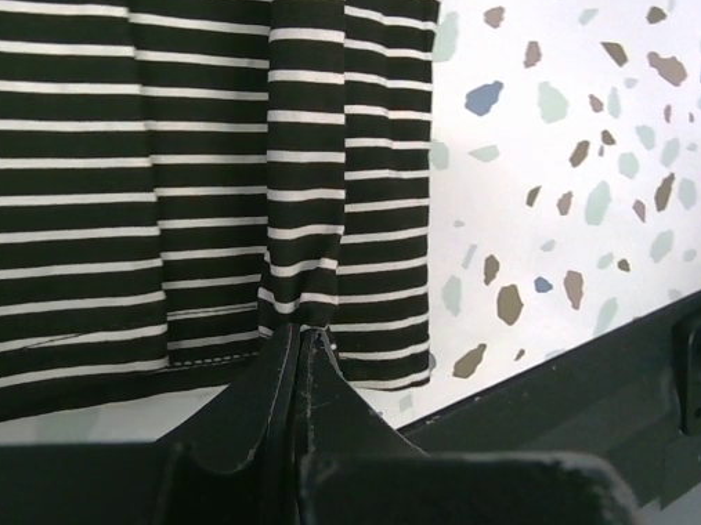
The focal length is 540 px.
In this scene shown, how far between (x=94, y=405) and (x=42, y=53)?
0.100 m

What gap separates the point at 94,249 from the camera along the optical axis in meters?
0.148

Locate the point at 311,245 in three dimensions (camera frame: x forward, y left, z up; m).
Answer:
(0.155, 0.011, 0.005)

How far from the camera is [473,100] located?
0.207 meters

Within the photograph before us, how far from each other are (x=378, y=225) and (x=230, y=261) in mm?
51

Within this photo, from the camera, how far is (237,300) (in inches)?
6.75

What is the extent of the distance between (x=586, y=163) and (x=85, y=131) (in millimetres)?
205

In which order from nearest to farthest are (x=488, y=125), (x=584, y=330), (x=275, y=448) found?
(x=275, y=448) → (x=488, y=125) → (x=584, y=330)

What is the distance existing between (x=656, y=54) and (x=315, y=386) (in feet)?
0.802

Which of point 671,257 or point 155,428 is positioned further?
point 671,257

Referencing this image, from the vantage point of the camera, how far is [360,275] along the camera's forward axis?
183 millimetres

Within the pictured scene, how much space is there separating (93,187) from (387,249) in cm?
9.4

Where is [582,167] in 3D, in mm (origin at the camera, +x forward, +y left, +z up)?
(243, -104, 42)

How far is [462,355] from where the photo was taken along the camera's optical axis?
0.752 feet

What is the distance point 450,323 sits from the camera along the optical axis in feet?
0.730

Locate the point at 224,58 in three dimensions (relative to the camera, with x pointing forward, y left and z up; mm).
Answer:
(157, 37, 61)

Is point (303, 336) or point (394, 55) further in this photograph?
point (394, 55)

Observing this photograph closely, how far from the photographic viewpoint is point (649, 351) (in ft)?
0.955

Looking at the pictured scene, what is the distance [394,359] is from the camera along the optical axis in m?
0.192

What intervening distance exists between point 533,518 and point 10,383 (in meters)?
0.156

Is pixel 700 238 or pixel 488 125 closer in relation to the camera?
pixel 488 125

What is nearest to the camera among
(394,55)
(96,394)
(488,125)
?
(96,394)

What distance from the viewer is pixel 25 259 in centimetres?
14.2
